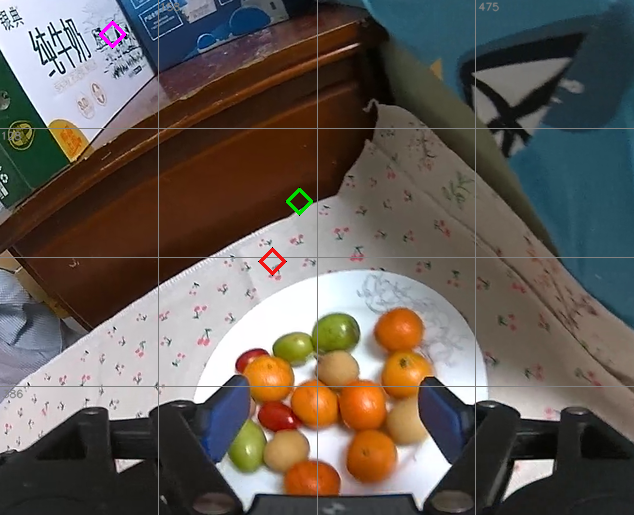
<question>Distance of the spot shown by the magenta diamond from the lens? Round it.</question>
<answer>18 in</answer>
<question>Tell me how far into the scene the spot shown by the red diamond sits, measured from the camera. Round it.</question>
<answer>15 in</answer>
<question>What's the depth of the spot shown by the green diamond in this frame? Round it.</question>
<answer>17 in</answer>
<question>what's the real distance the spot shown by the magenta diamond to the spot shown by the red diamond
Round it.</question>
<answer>16 in</answer>
